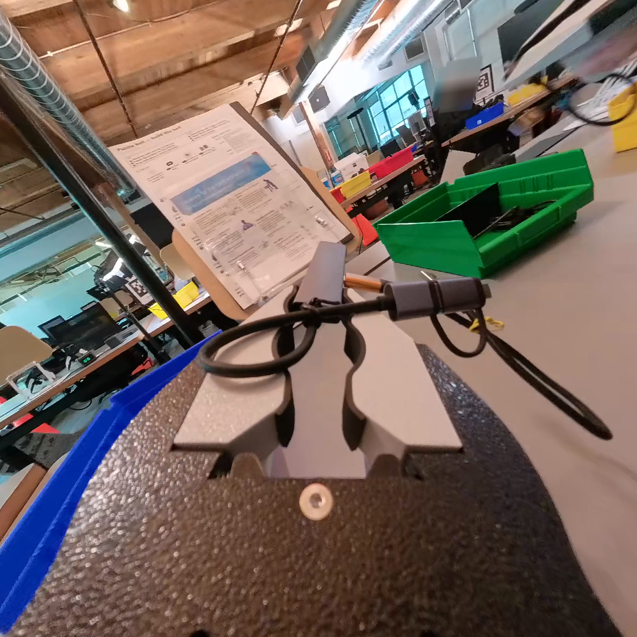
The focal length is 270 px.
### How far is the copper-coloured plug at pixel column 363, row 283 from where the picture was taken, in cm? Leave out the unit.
15.1

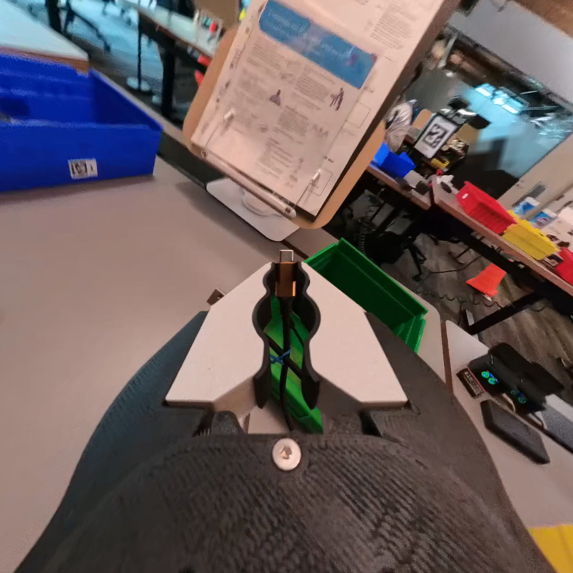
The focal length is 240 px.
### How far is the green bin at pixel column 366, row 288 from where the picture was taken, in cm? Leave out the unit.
48.8

